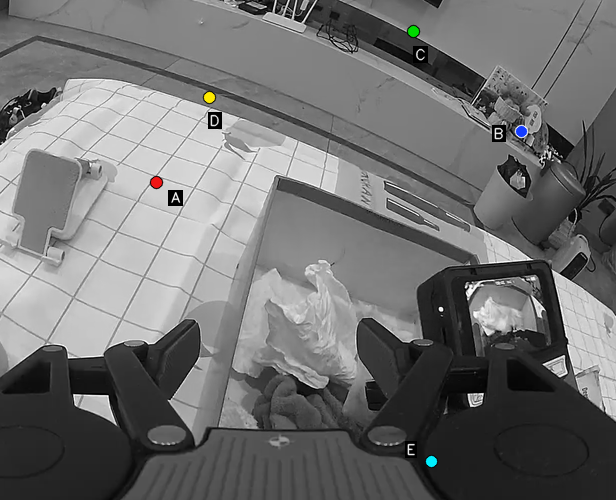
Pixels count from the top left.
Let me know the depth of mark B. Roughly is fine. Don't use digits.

one hundred sixty-three centimetres

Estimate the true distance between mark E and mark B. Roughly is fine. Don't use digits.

two hundred one centimetres

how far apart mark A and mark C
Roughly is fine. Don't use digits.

one hundred sixty centimetres

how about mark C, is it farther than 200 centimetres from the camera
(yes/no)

no

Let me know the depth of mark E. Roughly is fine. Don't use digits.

five centimetres

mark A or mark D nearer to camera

mark A

